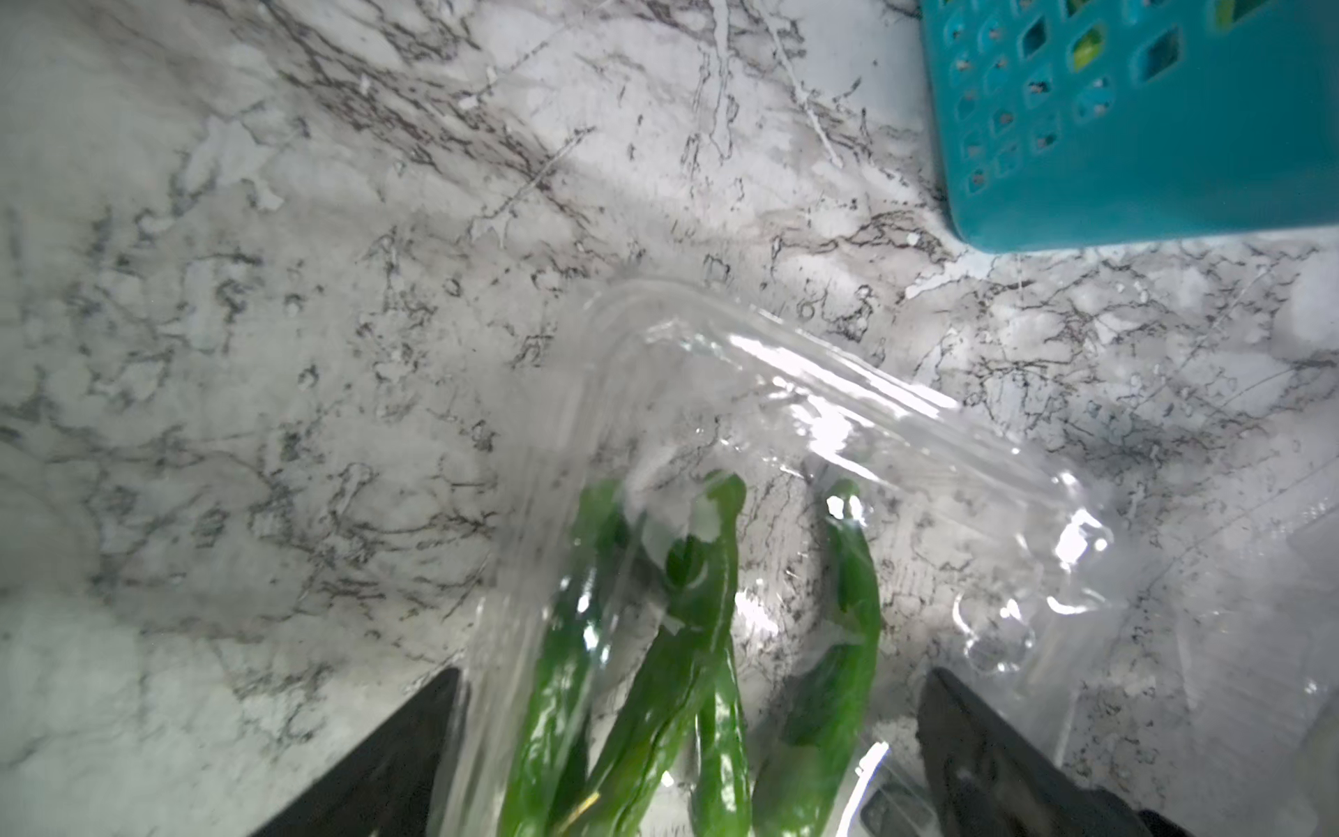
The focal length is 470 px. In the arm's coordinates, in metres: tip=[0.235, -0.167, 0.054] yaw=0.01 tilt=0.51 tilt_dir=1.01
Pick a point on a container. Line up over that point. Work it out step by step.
Container: pixel (690, 390)
Spot straight below the gripper: (636, 597)
Offset right in the image ≈ 0.017 m
Offset up in the image ≈ 0.058 m
Image right, in the arm's axes = (cos(yaw), sin(yaw)) = (cos(0.01), sin(0.01)) = (1.000, 0.010)
Image up, in the arm's axes = (-sin(yaw), cos(yaw)) = (-0.010, 1.000)
Move = offset right × image right + offset up × image up = 0.017 × (1.000, 0.010) + 0.058 × (-0.010, 1.000) = (0.016, 0.058) m
New position = tip + move = (0.235, -0.167) + (0.016, 0.058) = (0.251, -0.109) m
Length of the move = √(0.016² + 0.058²) = 0.060 m
Lined up before moving (within 0.02 m)? 0.060 ≥ 0.02, so no
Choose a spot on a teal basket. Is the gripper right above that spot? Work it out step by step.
Teal basket: pixel (1132, 120)
Spot straight below the gripper: (636, 597)
Offset right in the image ≈ 0.096 m
Offset up in the image ≈ 0.111 m
Image right, in the arm's axes = (cos(yaw), sin(yaw)) = (cos(0.01), sin(0.01)) = (1.000, 0.010)
Image up, in the arm's axes = (-sin(yaw), cos(yaw)) = (-0.010, 1.000)
Move = offset right × image right + offset up × image up = 0.096 × (1.000, 0.010) + 0.111 × (-0.010, 1.000) = (0.095, 0.112) m
New position = tip + move = (0.235, -0.167) + (0.095, 0.112) = (0.330, -0.055) m
Length of the move = √(0.095² + 0.112²) = 0.147 m
Lined up (within 0.02 m)? 0.147 ≥ 0.02, so no
